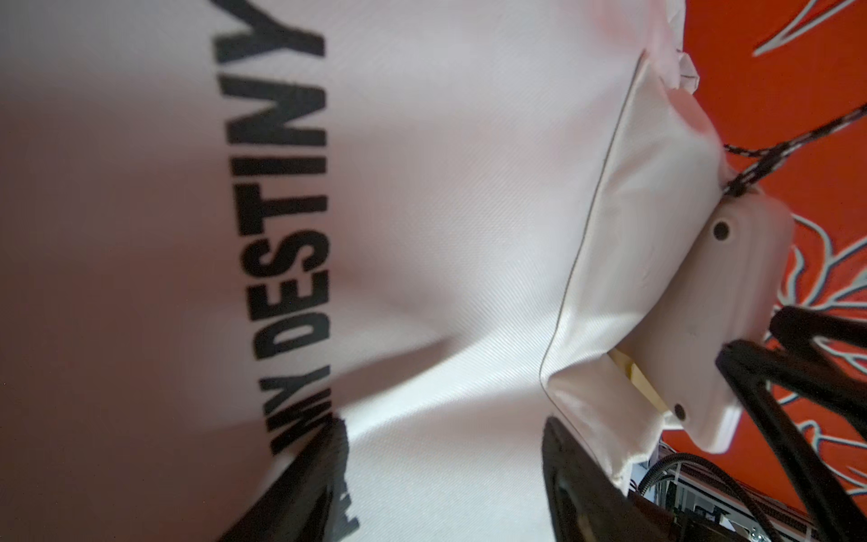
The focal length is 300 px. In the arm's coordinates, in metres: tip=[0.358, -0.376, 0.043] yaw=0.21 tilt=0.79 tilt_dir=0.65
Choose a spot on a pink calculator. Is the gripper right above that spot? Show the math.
Pink calculator: at (712, 319)
Going straight down, the gripper lands at: (408, 413)
Error right in the picture ≈ 0.145 m
Error up in the picture ≈ 0.013 m
Picture right, in the arm's axes = (cos(yaw), sin(yaw)) = (cos(0.21), sin(0.21)) = (0.978, 0.208)
Picture up, in the arm's axes = (-sin(yaw), cos(yaw)) = (-0.208, 0.978)
Move = error right × picture right + error up × picture up = 0.145 × (0.978, 0.208) + 0.013 × (-0.208, 0.978) = (0.139, 0.043) m
Target = tip + move = (0.358, -0.376) + (0.139, 0.043) = (0.497, -0.333) m
Distance to move = √(0.139² + 0.043²) = 0.145 m
Lined up (within 0.02 m)? 0.145 ≥ 0.02, so no
